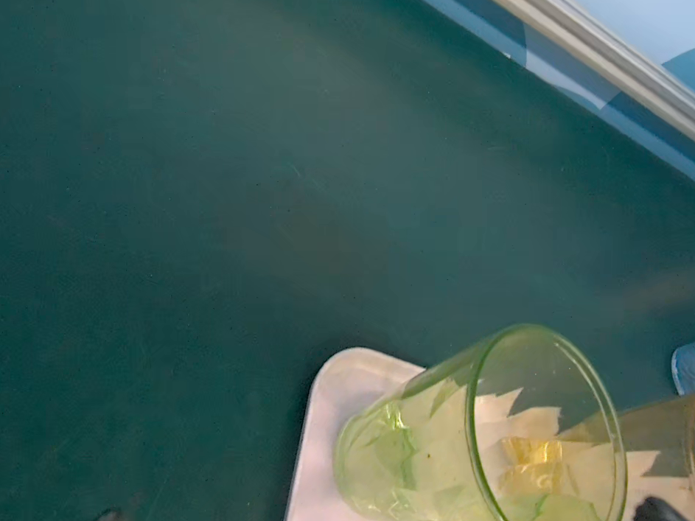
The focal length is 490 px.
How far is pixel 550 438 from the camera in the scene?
225mm

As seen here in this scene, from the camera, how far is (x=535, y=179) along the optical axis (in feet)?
1.510

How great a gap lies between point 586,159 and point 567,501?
0.401 m

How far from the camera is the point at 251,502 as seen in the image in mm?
266

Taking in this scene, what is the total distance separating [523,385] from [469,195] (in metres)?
0.213

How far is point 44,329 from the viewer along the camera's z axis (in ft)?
0.815

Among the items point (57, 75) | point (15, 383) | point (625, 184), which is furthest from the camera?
point (625, 184)

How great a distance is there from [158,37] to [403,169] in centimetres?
19.1

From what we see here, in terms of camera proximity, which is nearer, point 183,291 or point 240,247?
point 183,291

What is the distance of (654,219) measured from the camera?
539 mm

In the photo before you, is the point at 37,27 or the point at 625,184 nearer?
the point at 37,27

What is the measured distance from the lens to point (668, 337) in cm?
47.8

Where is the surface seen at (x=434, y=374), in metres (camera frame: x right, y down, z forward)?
(0.037, 0.044, 0.206)

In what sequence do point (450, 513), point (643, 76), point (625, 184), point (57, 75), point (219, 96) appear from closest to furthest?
point (450, 513)
point (57, 75)
point (219, 96)
point (643, 76)
point (625, 184)

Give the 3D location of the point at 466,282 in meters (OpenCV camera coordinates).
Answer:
(0.093, 0.016, 0.377)

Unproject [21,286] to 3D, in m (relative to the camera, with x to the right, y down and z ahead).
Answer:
(-0.155, 0.011, 0.250)

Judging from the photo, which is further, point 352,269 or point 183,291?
point 352,269

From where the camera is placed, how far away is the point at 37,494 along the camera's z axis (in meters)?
0.230

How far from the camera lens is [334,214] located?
0.341 metres

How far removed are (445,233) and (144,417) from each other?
0.236 metres

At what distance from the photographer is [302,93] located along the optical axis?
36.3 centimetres

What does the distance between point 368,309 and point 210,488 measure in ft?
0.434

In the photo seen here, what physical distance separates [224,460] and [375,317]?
0.121 metres
